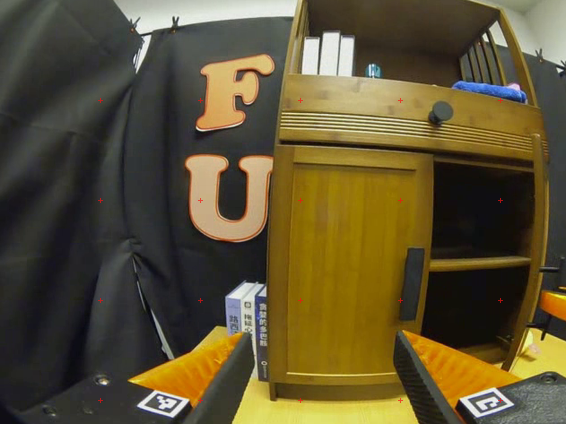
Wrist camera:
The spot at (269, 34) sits 0.95 m from the camera.
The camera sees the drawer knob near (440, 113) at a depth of 0.41 m.
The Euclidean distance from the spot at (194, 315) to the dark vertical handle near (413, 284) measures 0.93 m.
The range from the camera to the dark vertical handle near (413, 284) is 0.43 m.
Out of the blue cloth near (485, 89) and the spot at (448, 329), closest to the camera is the blue cloth near (485, 89).
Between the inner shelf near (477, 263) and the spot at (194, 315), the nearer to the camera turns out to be the inner shelf near (477, 263).
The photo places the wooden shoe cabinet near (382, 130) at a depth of 0.46 m.
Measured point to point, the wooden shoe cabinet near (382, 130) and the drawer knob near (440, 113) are 0.11 m apart.
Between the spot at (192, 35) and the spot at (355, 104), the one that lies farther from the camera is the spot at (192, 35).
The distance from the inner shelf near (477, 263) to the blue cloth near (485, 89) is 0.43 m.
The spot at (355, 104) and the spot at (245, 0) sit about 1.27 m from each other.
